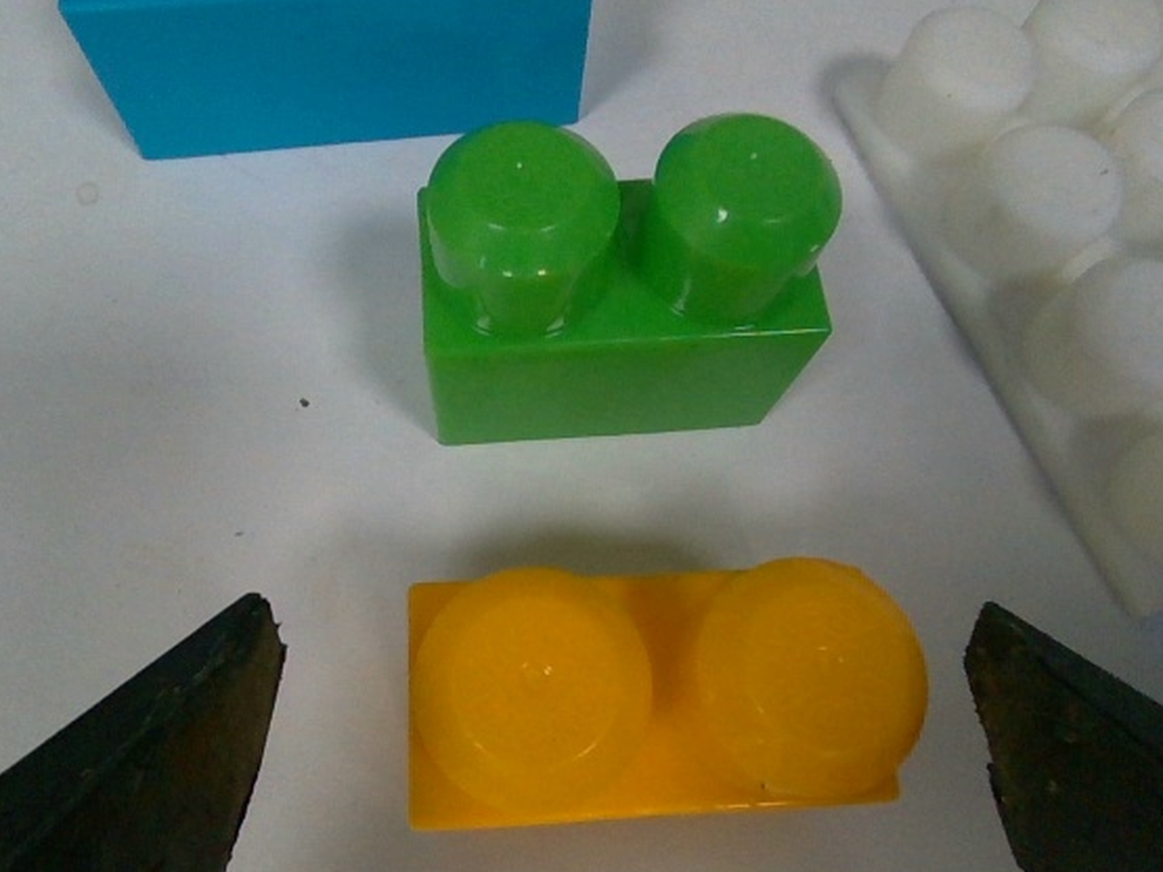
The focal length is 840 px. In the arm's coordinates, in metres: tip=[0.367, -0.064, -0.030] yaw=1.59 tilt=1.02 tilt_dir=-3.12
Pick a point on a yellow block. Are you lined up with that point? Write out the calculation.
Yellow block: at (665, 690)
Where the gripper would land if lowered straight down: (621, 625)
Gap right in the image ≈ 0.006 m
Gap up in the image ≈ -0.007 m
Image right, in the arm's axes = (cos(yaw), sin(yaw)) = (cos(1.59), sin(1.59)) = (-0.019, 1.000)
Image up, in the arm's axes = (-sin(yaw), cos(yaw)) = (-1.000, -0.019)
Move = gap right × image right + gap up × image up = 0.006 × (-0.019, 1.000) + (-0.007) × (-1.000, -0.019) = (0.007, 0.006) m
Target = tip + move = (0.367, -0.064) + (0.007, 0.006) = (0.374, -0.058) m
Length of the move = √(0.007² + 0.006²) = 0.009 m
Lined up (within 0.02 m)? 0.009 < 0.02, so yes
